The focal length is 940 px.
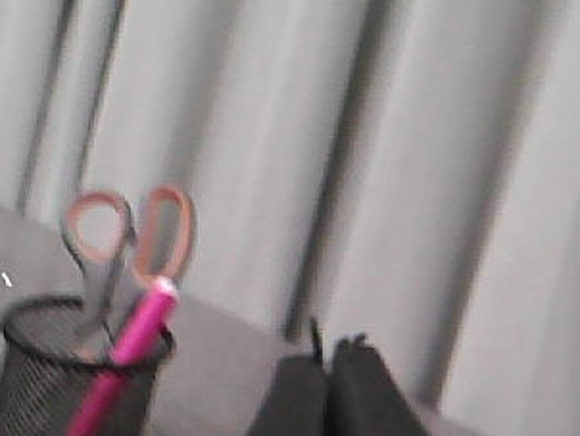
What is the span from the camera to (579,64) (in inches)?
26.83

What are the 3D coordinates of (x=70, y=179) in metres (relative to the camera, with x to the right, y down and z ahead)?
(-0.221, -0.039, 0.959)

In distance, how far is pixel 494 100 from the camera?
0.742 m

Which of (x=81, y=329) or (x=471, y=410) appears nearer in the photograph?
(x=81, y=329)

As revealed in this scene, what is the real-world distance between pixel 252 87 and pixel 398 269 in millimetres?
217

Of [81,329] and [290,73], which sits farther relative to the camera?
[290,73]

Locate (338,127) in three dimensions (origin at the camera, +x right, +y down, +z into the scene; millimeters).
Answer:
(43, -80, 823)

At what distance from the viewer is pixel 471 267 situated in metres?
0.774

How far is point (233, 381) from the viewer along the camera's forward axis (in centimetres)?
71.1

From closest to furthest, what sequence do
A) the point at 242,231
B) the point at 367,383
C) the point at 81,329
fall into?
the point at 367,383 → the point at 81,329 → the point at 242,231

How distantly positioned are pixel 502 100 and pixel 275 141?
19.5 centimetres

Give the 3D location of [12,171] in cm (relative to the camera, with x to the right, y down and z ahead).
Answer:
(-29.0, -4.9, 100.2)

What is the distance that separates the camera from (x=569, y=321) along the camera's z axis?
2.258 feet

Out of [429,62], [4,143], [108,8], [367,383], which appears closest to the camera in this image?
[367,383]

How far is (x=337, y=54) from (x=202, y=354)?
0.887ft

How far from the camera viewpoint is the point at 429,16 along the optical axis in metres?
0.730

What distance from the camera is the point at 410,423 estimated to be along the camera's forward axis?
3.66 inches

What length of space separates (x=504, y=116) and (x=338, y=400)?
2.229 ft

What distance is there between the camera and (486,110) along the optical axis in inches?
29.16

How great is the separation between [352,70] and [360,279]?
182 millimetres

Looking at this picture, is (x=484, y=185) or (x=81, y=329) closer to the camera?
(x=81, y=329)

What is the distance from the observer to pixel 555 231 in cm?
68.7

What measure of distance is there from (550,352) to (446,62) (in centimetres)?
23.5
